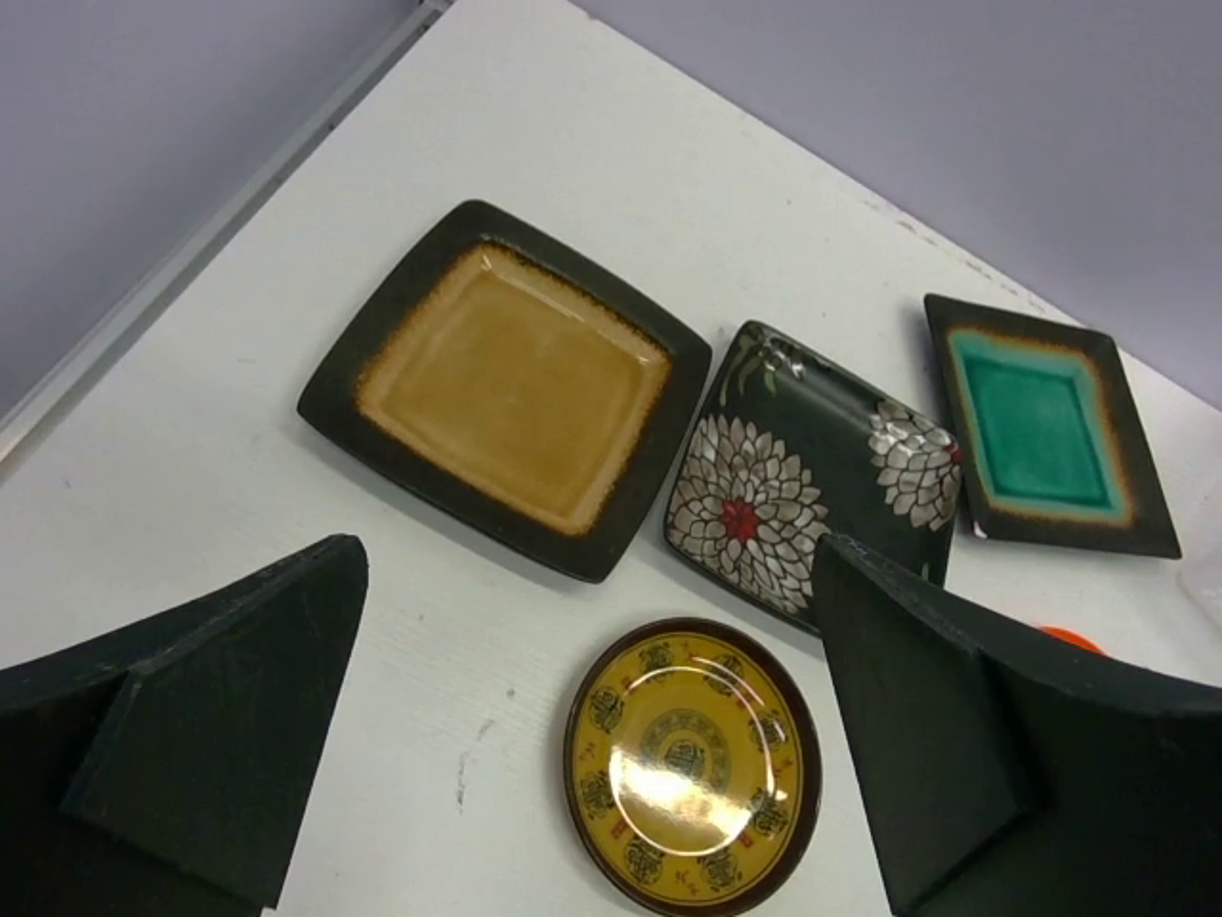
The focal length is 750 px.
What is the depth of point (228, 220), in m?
0.433
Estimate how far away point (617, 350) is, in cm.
47.4
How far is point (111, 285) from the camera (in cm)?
39.4
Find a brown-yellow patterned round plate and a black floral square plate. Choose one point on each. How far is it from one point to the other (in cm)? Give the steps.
Brown-yellow patterned round plate: pixel (694, 772), depth ≈ 39.7 cm
Black floral square plate: pixel (799, 449), depth ≈ 49.7 cm
Gap across the image ≈ 19.2 cm
Depth gap = 49.7 − 39.7 = 10.0 cm
Total distance = √(gap across the image² + depth gap²) = √(19.2² + 10.0²) = 21.6 cm
